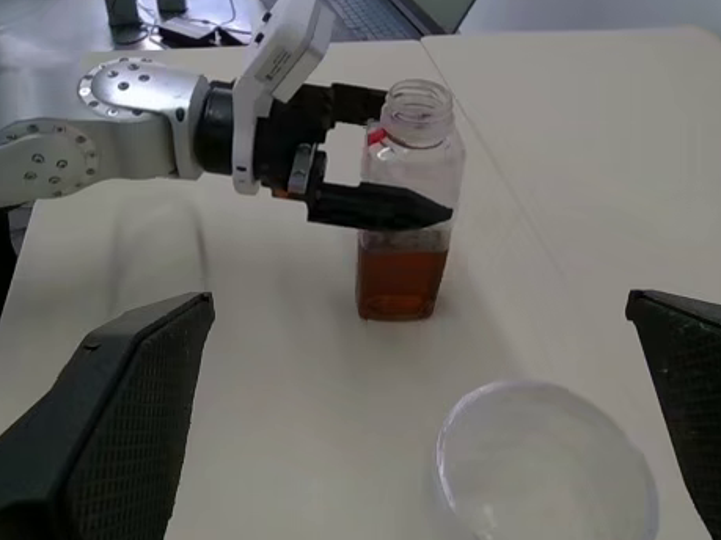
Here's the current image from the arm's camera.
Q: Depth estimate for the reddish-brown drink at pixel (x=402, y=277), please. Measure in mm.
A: 385
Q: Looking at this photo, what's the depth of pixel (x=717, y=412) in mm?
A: 79
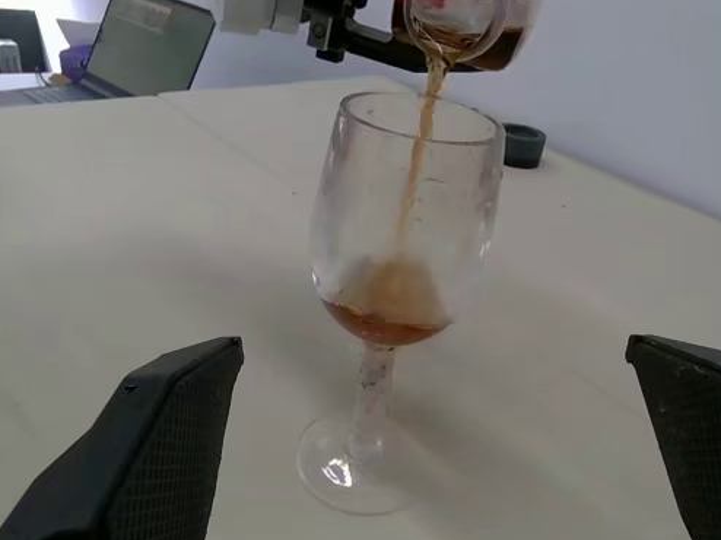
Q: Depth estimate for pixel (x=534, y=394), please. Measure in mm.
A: 339
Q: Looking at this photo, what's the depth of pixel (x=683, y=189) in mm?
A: 647
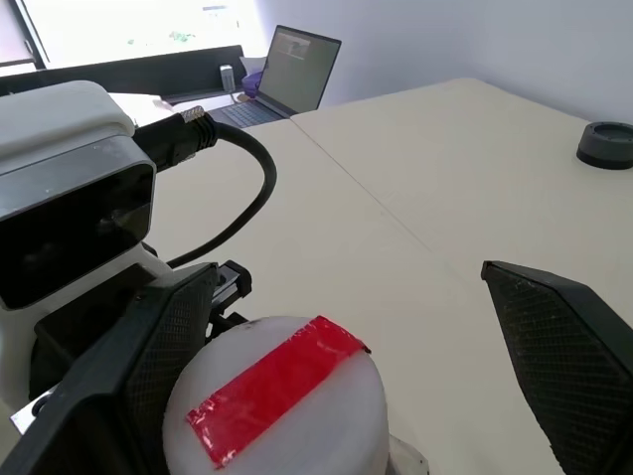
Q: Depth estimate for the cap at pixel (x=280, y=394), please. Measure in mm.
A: 68
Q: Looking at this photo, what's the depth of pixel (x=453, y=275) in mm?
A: 351
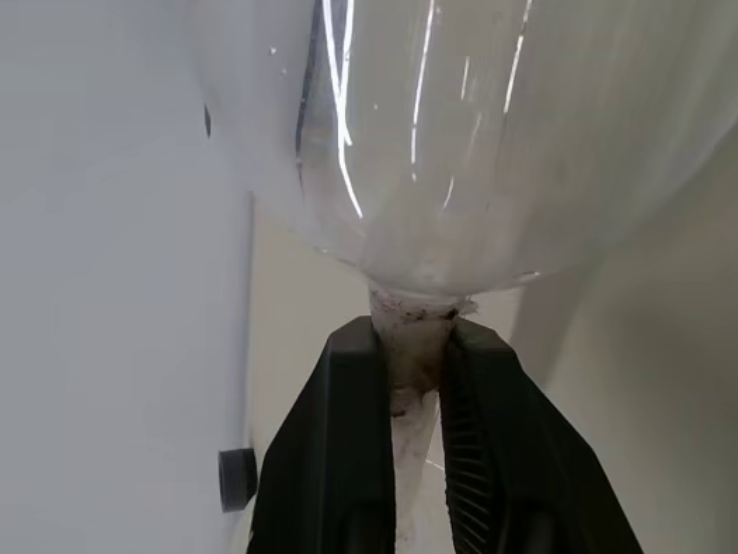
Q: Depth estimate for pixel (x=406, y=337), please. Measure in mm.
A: 83
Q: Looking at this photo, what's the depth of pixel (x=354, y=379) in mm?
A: 73
